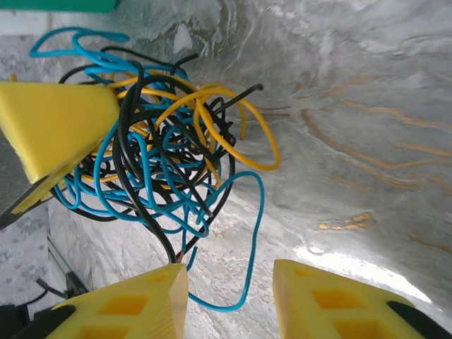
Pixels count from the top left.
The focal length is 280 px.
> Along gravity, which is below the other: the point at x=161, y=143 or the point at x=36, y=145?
the point at x=161, y=143
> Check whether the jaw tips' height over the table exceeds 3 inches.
nope
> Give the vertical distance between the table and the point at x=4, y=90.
approximately 3.9 inches
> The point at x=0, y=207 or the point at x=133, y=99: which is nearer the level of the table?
the point at x=133, y=99
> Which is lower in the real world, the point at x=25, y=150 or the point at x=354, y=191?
the point at x=354, y=191
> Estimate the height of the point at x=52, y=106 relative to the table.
approximately 3.4 inches
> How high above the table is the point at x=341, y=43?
approximately 0.0 inches
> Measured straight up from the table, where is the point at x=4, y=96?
approximately 3.9 inches
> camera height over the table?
approximately 4.2 inches
